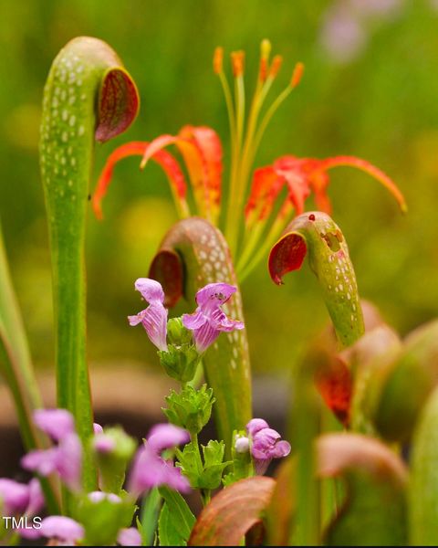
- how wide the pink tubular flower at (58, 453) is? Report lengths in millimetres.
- 19 millimetres
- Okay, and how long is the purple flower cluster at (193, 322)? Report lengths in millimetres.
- 44 millimetres
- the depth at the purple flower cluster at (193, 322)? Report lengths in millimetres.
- 577 millimetres
